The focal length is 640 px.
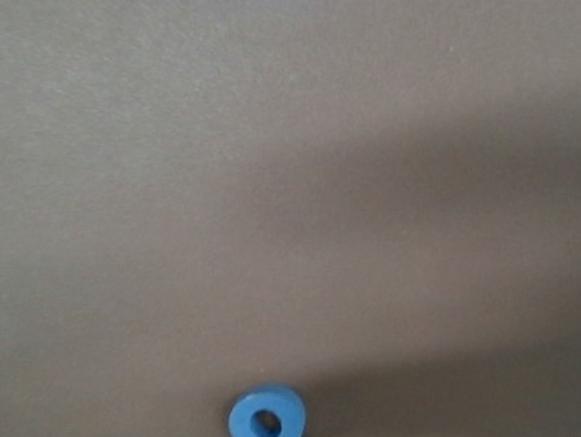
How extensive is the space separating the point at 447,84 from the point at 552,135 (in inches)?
1.41

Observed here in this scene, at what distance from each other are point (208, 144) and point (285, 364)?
0.077 m

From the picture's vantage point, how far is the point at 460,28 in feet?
0.623

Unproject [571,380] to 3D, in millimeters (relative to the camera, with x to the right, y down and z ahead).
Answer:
(95, 54, 202)

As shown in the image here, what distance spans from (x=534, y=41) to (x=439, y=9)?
30 millimetres

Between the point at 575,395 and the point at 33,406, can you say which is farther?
the point at 33,406

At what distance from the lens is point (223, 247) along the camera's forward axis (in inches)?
8.28

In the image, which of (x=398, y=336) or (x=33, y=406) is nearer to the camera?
(x=398, y=336)

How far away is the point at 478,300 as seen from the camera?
7.95 inches

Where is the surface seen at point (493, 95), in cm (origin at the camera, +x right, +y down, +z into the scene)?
(6.2, -3.7, 19.2)

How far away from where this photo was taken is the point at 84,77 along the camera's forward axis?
20.7 centimetres

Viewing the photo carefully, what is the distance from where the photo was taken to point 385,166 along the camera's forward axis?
0.653 feet

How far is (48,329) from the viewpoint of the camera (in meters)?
0.223

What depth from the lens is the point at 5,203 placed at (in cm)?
21.7

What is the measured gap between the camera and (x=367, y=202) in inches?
7.94

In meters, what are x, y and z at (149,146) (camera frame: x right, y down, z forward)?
(-0.044, -0.022, 0.208)

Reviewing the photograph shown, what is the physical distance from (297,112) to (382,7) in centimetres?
4.0

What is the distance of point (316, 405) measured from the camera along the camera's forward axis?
21.5cm

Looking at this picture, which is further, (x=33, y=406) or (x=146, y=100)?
(x=33, y=406)

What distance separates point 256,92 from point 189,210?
0.142 feet

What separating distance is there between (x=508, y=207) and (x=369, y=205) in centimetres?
4.4
